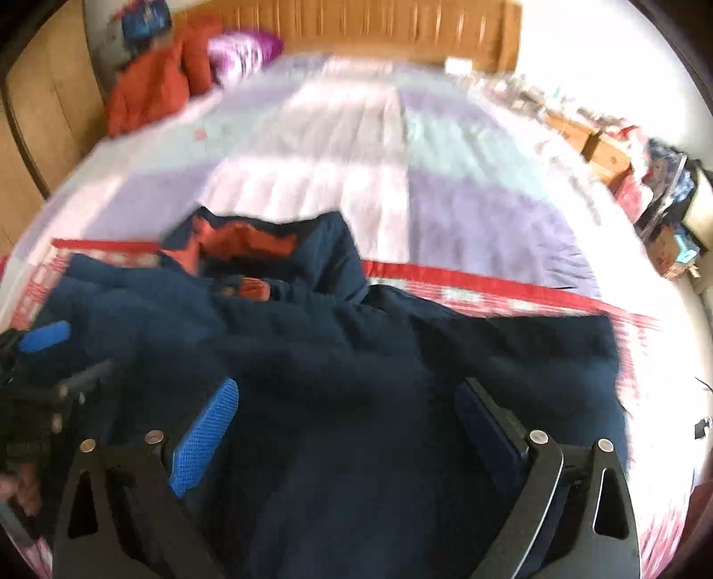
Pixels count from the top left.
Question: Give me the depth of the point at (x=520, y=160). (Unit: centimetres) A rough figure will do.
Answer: 45 cm

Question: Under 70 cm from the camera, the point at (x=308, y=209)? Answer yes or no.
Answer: yes

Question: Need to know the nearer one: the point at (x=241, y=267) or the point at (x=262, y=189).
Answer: the point at (x=241, y=267)

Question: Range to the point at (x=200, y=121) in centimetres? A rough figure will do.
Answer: 57 cm

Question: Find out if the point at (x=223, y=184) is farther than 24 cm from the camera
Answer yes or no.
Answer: yes

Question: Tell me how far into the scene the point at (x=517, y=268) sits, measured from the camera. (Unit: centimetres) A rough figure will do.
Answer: 28 cm

